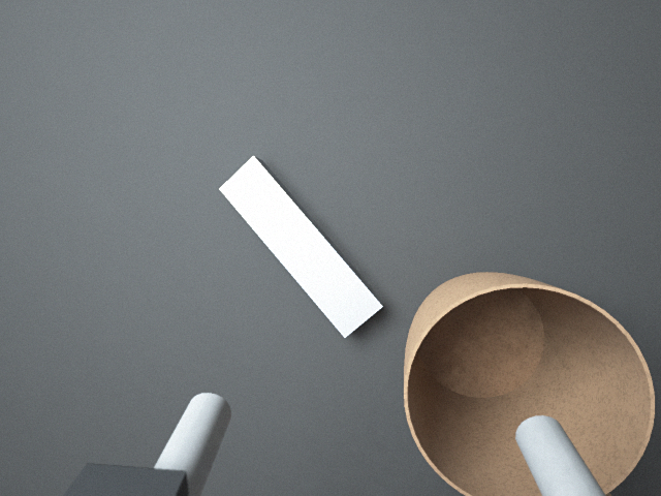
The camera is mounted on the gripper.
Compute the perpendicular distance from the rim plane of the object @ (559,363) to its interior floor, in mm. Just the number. 92
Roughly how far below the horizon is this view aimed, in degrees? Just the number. 80
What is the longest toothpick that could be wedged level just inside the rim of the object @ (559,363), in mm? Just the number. 88
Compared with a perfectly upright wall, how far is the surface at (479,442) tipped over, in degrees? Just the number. 3
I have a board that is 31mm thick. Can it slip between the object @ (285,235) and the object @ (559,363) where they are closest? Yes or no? no
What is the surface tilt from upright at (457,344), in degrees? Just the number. 90
